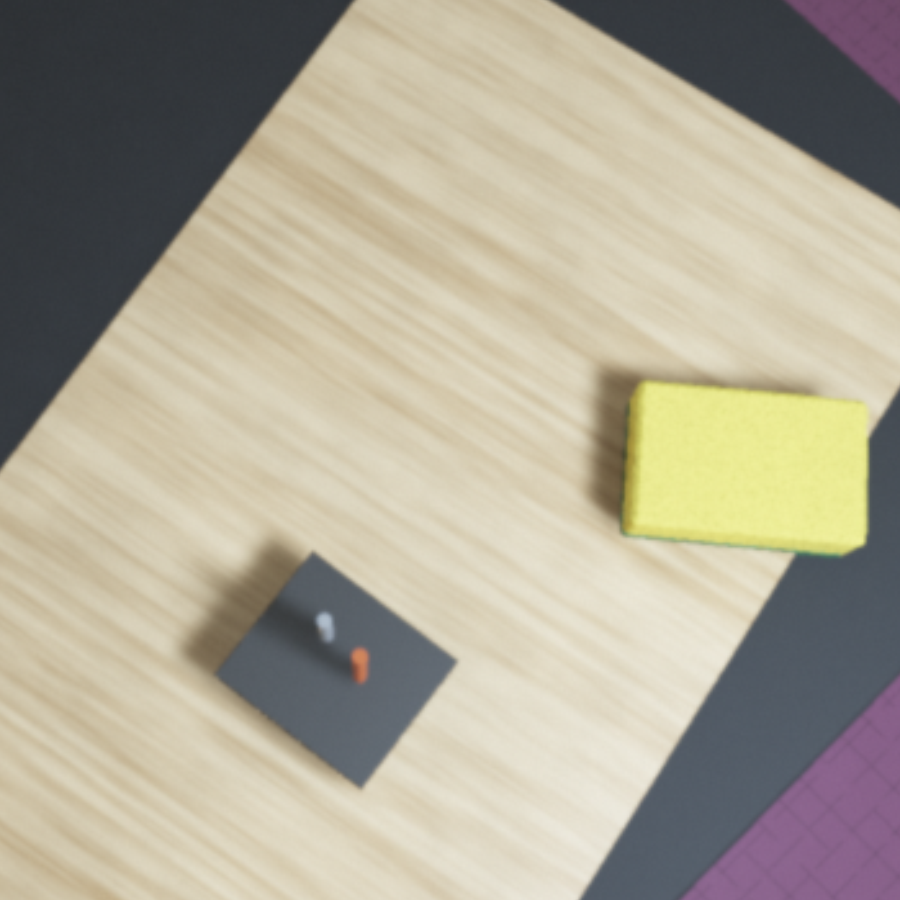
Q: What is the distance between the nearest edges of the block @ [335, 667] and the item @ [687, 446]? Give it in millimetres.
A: 87
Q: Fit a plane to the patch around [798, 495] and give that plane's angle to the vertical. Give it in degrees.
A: 90
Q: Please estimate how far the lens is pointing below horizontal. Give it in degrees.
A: 73
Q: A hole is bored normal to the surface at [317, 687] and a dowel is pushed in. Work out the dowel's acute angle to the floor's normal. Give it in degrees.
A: 0
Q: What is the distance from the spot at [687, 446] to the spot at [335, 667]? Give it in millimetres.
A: 162
